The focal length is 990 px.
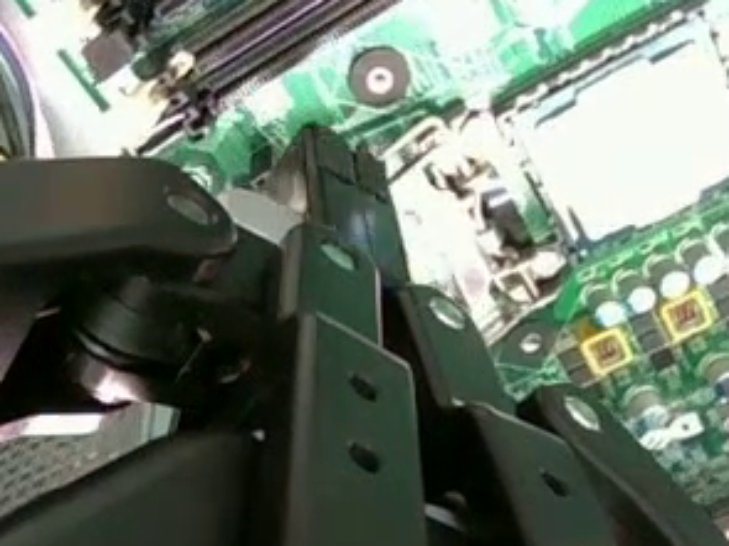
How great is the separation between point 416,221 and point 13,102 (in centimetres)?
8.7

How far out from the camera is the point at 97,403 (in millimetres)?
113

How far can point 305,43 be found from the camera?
0.19 meters

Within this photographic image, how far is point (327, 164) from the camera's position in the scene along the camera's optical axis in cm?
16.1

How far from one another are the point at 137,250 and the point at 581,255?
13.5 cm

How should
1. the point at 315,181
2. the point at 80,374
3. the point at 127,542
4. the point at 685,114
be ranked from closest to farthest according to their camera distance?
the point at 127,542
the point at 80,374
the point at 315,181
the point at 685,114

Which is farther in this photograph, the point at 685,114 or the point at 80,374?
the point at 685,114

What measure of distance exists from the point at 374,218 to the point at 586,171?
0.223 ft

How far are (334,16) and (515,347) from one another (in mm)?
92

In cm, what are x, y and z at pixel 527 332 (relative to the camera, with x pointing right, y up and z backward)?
(3.8, -1.4, -23.5)

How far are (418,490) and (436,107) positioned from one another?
12.7 centimetres

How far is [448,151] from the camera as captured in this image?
0.21 m

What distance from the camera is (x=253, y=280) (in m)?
0.12

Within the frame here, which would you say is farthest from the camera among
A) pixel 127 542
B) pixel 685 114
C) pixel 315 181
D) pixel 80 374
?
pixel 685 114

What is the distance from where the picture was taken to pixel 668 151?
0.21 meters

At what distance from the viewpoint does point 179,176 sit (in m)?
0.12

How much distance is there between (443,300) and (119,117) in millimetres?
76

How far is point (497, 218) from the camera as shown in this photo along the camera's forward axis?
217 mm

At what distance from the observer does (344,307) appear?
11.8cm

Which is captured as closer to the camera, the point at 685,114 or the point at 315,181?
the point at 315,181

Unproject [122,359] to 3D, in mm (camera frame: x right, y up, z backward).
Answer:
(-28, -10, -112)

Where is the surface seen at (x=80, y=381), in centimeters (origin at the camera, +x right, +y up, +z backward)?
(-3.3, -1.3, -11.2)
